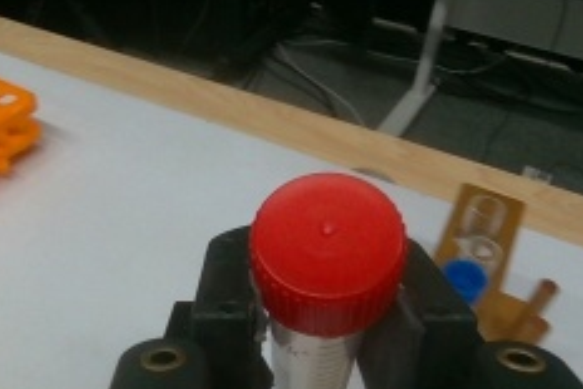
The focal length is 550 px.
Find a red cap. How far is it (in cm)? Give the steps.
Pixel: (327, 244)
Edge pixels: (327, 174), (327, 335)
Span in the image = 335 − 174 = 161 px
Real span ≈ 2.5 cm
Depth = focal length × real span / span in the image = 550 × 2.5 / 161 = 8.5 cm
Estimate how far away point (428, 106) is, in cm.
173.6
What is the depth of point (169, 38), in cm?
164.3
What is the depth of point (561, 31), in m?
1.475
